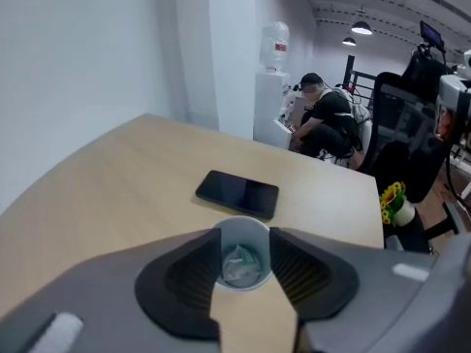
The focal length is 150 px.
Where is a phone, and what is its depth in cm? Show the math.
Pixel: (237, 193)
Opposite edges: (200, 185), (276, 204)
Apparent size = sqrt((276 - 200)^2 + (204 - 185)^2) = 78 px
True size: about 16.1 cm
Depth = focal length * true size / apparent size = 150 * 16.1 / 78 = 31.0 cm
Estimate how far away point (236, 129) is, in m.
1.162
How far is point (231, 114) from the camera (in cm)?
103.0
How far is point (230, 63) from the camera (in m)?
0.836
